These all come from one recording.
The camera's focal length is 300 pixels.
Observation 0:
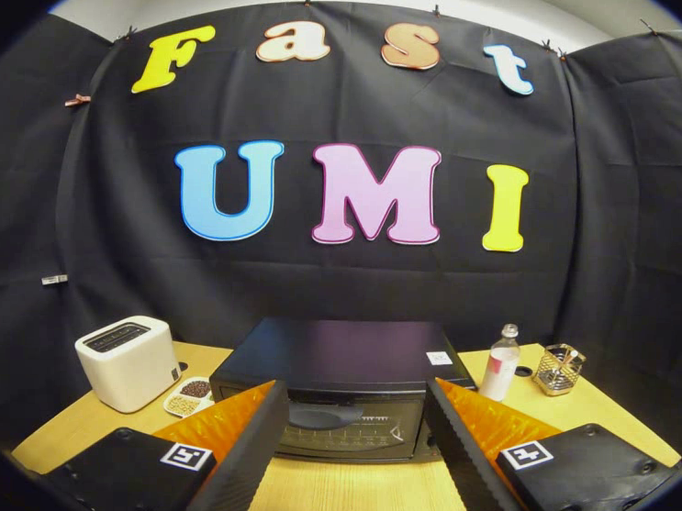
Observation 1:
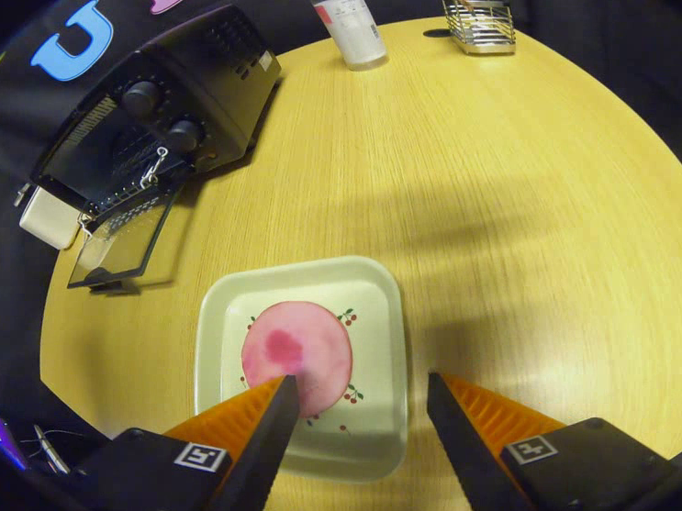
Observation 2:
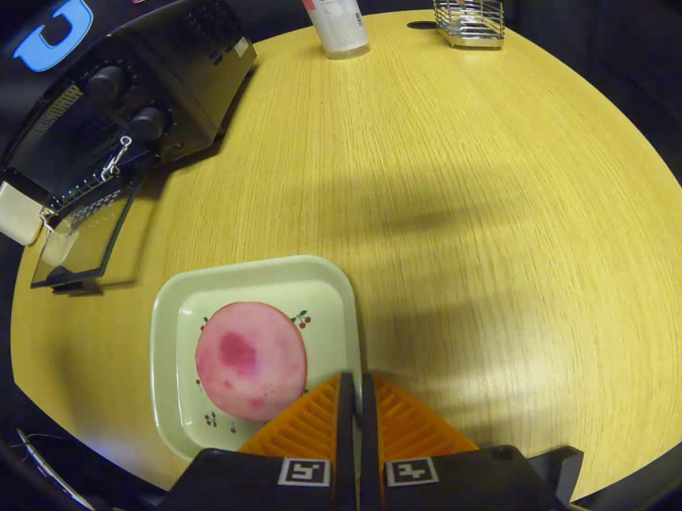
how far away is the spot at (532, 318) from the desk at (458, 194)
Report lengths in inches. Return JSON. {"answer_in": 3.8}
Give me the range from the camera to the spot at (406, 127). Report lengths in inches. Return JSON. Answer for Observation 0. {"answer_in": 30.7}
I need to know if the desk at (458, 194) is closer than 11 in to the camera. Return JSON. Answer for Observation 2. {"answer": true}
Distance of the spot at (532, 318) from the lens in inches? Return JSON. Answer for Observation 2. {"answer_in": 5.1}
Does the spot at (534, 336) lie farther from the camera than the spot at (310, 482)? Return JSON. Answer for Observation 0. {"answer": true}
